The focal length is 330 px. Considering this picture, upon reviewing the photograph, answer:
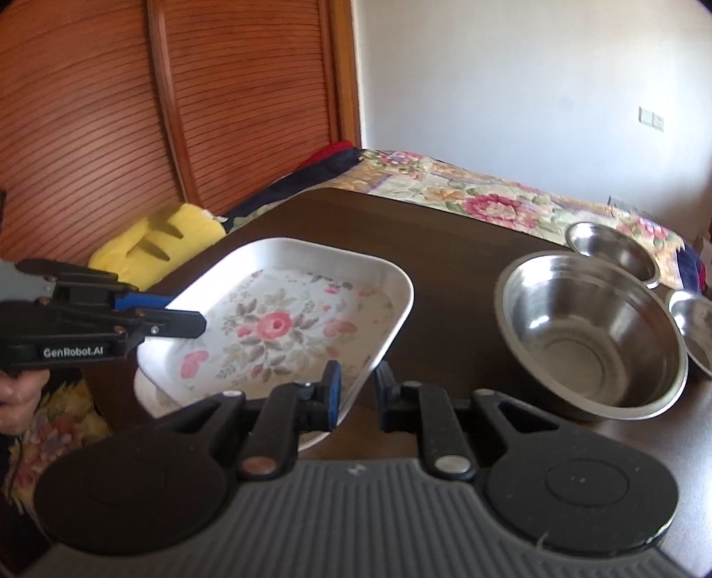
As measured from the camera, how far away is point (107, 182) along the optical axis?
608mm

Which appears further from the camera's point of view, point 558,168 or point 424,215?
point 558,168

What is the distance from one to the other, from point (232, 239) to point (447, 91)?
1877 millimetres

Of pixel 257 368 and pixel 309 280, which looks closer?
pixel 257 368

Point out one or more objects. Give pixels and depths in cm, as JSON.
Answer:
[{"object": "large steel bowl", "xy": [588, 329], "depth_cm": 25.4}, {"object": "slatted wooden wardrobe", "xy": [111, 134], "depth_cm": 56.8}, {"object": "yellow plush toy", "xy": [160, 240], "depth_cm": 60.1}]

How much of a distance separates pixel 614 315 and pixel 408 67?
208.9 cm

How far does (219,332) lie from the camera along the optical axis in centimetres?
17.1

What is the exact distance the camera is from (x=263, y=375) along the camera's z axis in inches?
5.91

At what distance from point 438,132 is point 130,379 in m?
2.139

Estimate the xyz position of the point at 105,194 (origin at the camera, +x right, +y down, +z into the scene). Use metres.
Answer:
(-0.653, -0.248, 0.616)

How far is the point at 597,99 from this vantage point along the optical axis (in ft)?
3.986

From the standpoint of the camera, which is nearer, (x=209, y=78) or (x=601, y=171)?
(x=209, y=78)

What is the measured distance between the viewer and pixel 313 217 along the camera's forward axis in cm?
45.8

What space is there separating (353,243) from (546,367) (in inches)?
10.11

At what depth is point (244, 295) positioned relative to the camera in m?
0.191

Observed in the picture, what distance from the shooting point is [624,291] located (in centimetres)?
22.2

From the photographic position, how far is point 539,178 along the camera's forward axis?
171.6cm

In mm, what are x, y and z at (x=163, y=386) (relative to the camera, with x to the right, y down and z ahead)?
(-102, 49, 141)
